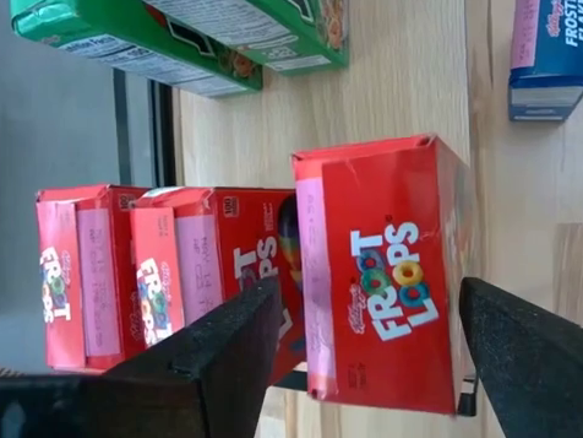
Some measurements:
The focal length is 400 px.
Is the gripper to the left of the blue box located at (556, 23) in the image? Yes
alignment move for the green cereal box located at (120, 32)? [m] left by 0.100, up by 0.075
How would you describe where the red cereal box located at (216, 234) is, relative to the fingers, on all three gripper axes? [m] left by 0.048, up by 0.009, forward by 0.021
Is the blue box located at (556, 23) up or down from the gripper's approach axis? up
